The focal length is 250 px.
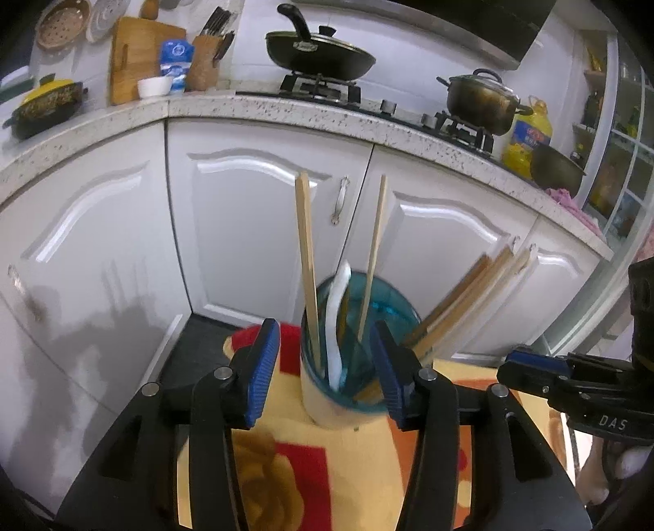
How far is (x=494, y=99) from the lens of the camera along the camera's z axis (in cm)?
44.8

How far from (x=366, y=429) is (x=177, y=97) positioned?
0.68 meters

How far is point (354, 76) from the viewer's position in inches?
21.45

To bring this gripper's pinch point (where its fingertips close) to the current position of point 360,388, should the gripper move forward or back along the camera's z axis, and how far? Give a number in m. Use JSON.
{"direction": "forward", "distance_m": 0.077}

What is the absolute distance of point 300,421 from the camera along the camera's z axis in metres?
0.24

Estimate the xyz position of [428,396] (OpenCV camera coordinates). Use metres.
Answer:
(0.034, 0.042, 0.068)

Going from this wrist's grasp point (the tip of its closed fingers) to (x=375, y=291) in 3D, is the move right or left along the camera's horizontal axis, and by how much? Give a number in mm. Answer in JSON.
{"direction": "right", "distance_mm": 51}

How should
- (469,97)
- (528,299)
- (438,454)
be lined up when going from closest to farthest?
(438,454)
(469,97)
(528,299)

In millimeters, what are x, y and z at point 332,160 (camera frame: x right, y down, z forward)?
(17, -202, 447)

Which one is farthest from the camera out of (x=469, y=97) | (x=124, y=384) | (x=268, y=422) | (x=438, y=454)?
(x=469, y=97)

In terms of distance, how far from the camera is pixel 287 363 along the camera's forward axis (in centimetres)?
29.7

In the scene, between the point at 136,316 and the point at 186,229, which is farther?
the point at 186,229

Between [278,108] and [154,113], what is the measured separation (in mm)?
250

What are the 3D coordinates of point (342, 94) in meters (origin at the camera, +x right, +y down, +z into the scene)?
(0.056, -0.513, 0.618)

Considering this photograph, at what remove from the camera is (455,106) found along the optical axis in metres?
0.54

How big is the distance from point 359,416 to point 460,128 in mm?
814

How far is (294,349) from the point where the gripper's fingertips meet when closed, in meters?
0.20

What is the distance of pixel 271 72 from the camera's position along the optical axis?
767 millimetres

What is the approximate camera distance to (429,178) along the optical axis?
44.2cm

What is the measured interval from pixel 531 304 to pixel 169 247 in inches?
43.96

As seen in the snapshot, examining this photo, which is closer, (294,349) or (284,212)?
(294,349)

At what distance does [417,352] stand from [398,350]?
0.408 feet

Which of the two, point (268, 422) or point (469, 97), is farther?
point (469, 97)

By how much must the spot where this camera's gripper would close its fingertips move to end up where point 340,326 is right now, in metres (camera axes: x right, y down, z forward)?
(0.017, 0.021, 0.102)

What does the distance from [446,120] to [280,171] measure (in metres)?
0.57

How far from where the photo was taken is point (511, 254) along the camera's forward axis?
17.2cm

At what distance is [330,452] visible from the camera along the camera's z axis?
21.8cm
